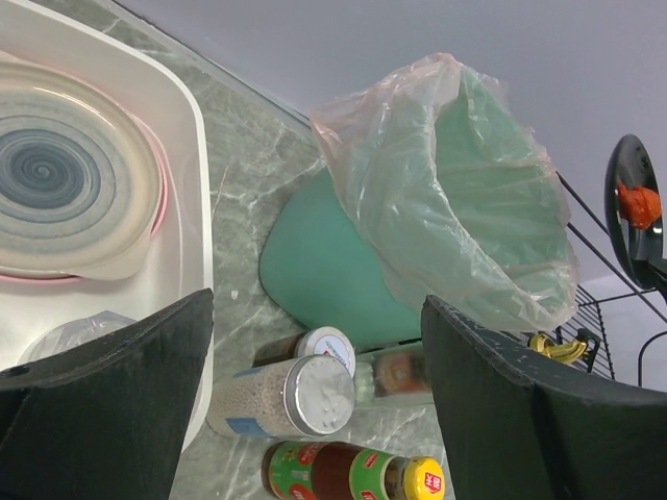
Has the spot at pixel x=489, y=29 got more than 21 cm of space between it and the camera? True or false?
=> True
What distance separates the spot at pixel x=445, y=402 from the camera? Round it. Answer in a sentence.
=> The range from the camera to the spot at pixel x=445, y=402 is 11 cm.
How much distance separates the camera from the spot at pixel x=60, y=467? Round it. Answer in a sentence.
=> The z-distance from the camera to the spot at pixel x=60, y=467 is 7 cm.
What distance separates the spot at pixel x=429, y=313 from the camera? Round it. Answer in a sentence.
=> The spot at pixel x=429, y=313 sits 13 cm from the camera.
